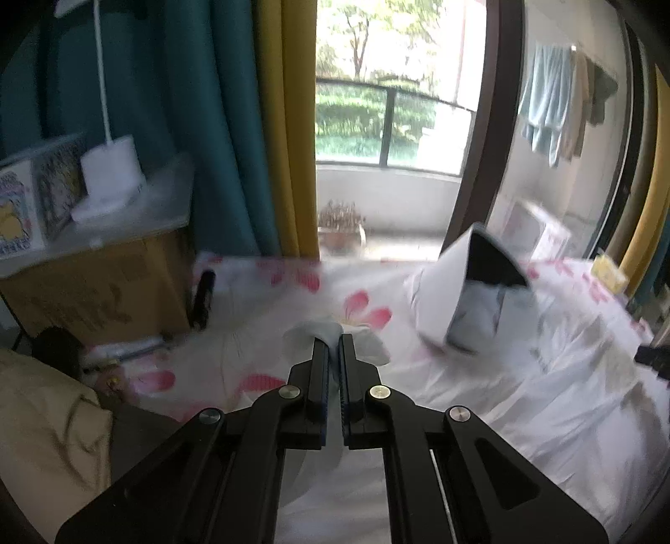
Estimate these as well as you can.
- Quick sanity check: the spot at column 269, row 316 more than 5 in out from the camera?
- yes
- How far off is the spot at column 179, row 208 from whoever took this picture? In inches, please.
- 7.6 in
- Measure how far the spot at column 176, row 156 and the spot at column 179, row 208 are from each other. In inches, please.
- 4.1 in
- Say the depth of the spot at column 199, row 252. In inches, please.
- 14.0 in
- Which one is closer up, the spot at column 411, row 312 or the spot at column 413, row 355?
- the spot at column 413, row 355
